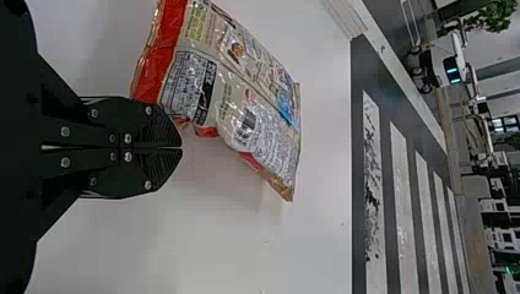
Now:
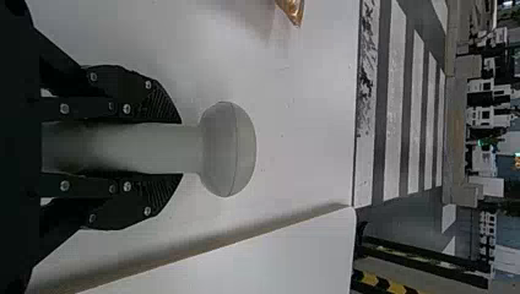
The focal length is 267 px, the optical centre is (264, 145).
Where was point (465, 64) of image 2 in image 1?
[472, 183]
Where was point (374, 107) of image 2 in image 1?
[383, 226]
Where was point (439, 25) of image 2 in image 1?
[438, 146]
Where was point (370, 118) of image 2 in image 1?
[380, 238]
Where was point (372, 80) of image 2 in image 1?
[378, 198]
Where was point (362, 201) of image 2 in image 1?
out of view
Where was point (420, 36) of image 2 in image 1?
[421, 156]
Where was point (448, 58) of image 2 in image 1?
[453, 177]
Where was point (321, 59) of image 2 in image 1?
[310, 222]
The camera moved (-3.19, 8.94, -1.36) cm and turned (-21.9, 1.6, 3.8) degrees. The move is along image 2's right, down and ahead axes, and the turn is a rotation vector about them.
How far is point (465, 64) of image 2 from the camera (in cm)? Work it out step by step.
Match in image 1: (472, 183)
Lens distortion: small
With the camera's turn undone = (472, 183) rotated by (21.9, -1.6, -3.8) degrees = (465, 66)
Disparity in y = 66 - 64 = 2 px, too small to triangulate
Depth by eye ≈ 535.2 cm
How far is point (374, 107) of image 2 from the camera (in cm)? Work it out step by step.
Match in image 1: (383, 226)
Lens distortion: small
With the camera's turn undone = (383, 226) rotated by (21.9, -1.6, -3.8) degrees = (372, 114)
Disparity in y = 114 - 107 = 7 px, too small to triangulate
Depth by eye ≈ 256.8 cm
